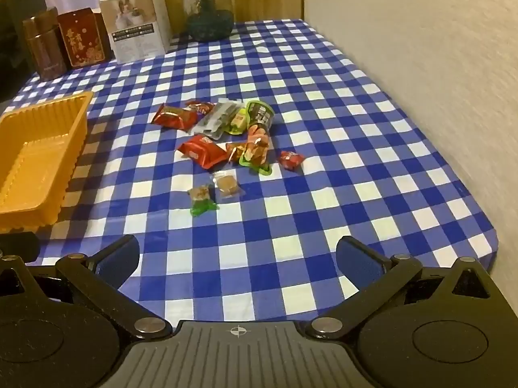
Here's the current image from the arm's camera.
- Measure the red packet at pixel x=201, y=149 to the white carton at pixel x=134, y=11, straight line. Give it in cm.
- 46.3 centimeters
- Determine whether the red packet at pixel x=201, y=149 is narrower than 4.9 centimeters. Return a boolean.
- True
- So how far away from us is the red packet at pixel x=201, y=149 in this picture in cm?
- 38.7 centimeters
